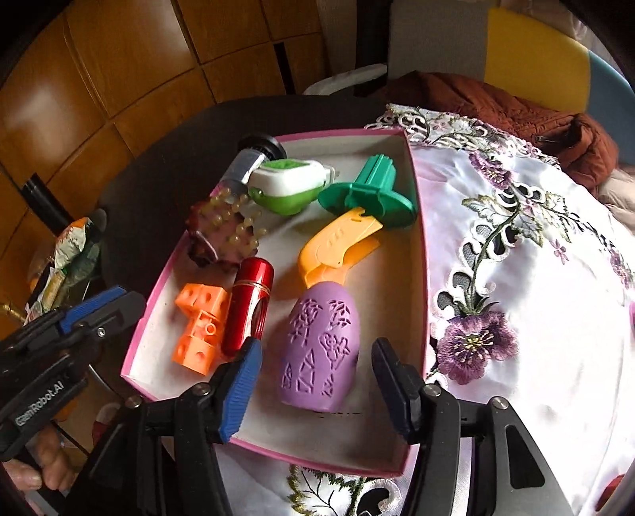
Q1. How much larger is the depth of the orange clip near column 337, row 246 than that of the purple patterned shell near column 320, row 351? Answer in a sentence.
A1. The orange clip near column 337, row 246 is farther from the camera than the purple patterned shell near column 320, row 351 by 3.6 cm.

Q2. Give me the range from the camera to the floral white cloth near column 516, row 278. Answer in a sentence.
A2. The floral white cloth near column 516, row 278 has a depth from the camera of 14.5 cm.

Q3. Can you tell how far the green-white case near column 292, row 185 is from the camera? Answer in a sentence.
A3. Relative to the camera, the green-white case near column 292, row 185 sits at a depth of 17.6 cm.

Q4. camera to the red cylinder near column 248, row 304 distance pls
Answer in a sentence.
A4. The photo places the red cylinder near column 248, row 304 at a depth of 14.7 cm.

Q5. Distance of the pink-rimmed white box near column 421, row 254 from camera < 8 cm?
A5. no

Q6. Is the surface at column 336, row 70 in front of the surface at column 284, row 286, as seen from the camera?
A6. no

